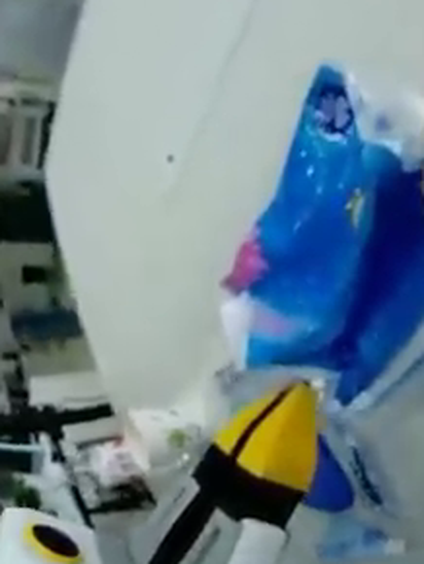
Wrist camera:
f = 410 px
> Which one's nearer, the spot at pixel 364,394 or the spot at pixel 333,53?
The spot at pixel 364,394
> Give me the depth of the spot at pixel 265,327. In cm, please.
20 centimetres
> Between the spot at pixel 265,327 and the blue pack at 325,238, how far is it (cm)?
5 centimetres
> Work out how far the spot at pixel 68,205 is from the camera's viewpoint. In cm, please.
85 centimetres
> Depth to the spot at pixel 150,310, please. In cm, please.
53 centimetres
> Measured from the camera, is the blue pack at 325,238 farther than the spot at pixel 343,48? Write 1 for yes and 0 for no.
0
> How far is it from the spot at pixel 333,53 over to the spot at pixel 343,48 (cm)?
1 centimetre
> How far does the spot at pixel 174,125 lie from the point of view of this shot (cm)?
42 centimetres
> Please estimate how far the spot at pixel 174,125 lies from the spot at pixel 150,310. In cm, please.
24 centimetres
